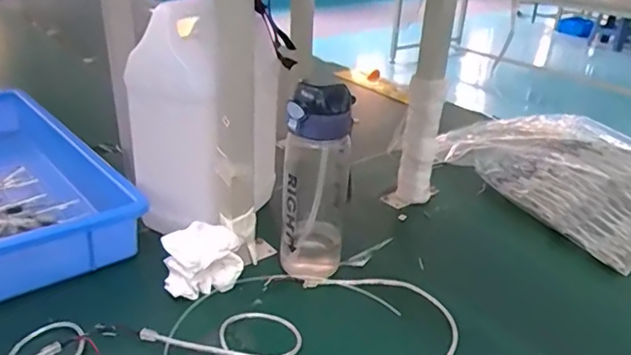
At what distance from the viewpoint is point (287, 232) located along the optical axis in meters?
0.602

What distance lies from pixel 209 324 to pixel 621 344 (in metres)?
0.687

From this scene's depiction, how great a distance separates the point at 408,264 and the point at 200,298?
293 mm

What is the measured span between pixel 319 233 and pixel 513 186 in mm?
361

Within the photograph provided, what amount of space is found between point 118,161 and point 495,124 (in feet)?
2.391

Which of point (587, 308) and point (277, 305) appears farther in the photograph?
point (587, 308)

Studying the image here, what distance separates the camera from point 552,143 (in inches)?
36.15

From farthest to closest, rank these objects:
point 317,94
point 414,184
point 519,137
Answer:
1. point 519,137
2. point 414,184
3. point 317,94

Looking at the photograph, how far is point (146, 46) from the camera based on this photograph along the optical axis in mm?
583

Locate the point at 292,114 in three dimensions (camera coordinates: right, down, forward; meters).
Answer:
(-0.024, -0.066, 0.544)

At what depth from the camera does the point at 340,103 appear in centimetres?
54.8

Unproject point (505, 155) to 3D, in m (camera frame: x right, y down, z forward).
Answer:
(0.347, -0.039, 0.946)

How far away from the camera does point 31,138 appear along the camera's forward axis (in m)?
0.850

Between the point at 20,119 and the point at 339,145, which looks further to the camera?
the point at 20,119

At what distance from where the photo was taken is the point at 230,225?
1.971 ft

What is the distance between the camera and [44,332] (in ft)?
1.659

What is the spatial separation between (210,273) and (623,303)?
671 mm

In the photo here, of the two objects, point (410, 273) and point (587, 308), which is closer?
point (410, 273)

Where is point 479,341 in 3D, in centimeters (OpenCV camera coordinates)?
(18.8, 18.8, 59.5)

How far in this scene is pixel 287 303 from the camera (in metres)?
0.590

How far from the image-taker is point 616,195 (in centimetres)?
77.3

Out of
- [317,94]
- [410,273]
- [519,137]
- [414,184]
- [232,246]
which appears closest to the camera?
[317,94]

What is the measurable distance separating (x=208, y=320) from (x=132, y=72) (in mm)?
296
